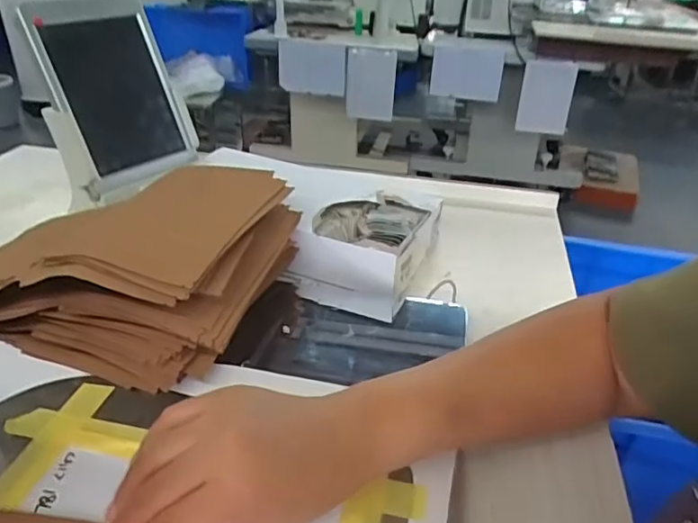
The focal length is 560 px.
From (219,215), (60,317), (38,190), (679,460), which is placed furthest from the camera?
(38,190)

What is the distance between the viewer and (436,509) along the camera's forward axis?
344 millimetres

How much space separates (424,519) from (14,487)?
25.3 cm

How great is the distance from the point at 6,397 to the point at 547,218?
619 millimetres

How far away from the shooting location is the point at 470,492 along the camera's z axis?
385 mm

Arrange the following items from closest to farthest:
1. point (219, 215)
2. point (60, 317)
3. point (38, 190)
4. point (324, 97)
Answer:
point (60, 317)
point (219, 215)
point (38, 190)
point (324, 97)

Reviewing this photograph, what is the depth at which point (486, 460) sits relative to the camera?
403mm

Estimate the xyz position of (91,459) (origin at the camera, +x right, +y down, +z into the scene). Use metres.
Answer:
(-0.167, 0.128, 0.373)

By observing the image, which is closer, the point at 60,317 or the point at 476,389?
the point at 476,389

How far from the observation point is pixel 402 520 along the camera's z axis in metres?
0.338

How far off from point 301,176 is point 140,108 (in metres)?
0.228

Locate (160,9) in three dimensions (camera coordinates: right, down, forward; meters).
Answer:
(-0.816, -1.094, 2.452)

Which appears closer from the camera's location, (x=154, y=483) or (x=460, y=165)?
(x=154, y=483)

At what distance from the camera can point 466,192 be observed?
74.8cm

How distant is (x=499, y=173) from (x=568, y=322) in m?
2.388

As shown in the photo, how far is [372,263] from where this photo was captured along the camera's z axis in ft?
1.769

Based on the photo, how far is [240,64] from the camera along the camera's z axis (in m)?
2.606

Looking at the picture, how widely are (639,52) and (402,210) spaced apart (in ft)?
7.788

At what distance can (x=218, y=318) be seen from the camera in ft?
1.374

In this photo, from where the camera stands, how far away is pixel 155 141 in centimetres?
69.6

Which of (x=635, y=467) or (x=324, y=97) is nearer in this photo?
(x=635, y=467)

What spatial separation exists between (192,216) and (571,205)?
7.912ft

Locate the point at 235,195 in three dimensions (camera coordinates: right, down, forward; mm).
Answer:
(-119, -69, 593)
